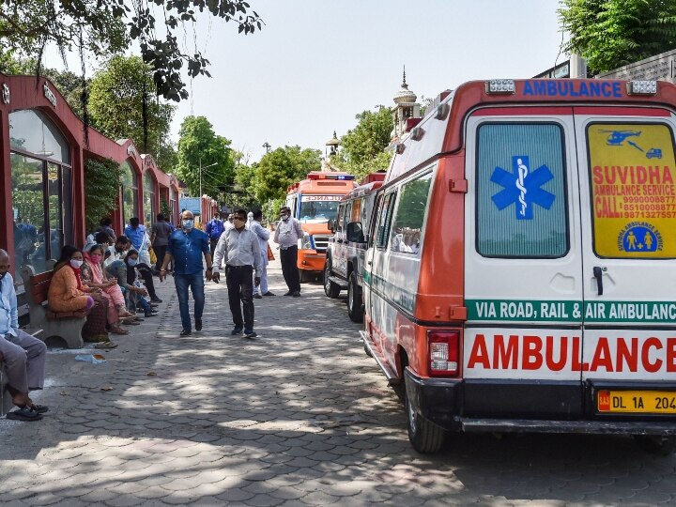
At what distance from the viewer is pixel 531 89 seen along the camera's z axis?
4449 mm

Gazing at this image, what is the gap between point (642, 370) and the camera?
14.2ft

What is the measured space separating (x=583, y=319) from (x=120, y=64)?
35.5 meters

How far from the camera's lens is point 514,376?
434 centimetres

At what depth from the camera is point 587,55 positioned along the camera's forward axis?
20.0 meters

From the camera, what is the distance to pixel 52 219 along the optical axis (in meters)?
14.3

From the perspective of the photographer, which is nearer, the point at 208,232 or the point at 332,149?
the point at 208,232

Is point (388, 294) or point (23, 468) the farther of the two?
point (388, 294)

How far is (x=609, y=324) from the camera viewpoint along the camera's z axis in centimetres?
432

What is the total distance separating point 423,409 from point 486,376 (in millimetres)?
440

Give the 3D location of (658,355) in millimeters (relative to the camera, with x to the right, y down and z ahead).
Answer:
(1952, 620, 4328)

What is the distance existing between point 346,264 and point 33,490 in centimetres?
837

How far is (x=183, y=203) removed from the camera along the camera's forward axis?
47.6 metres

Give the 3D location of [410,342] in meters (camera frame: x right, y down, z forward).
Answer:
(0.48, 0.59, 4.73)

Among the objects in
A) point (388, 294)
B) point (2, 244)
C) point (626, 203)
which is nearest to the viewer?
point (626, 203)

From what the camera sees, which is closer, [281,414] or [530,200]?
[530,200]

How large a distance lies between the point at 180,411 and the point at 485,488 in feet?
9.67

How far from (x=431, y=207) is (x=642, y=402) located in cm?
174

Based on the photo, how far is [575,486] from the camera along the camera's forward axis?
4527mm

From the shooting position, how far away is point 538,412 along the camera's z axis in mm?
4340

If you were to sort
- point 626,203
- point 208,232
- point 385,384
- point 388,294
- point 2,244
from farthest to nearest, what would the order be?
point 208,232
point 2,244
point 385,384
point 388,294
point 626,203

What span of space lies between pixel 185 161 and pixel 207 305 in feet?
216

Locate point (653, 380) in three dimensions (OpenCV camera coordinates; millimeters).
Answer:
(1925, 775, 4332)
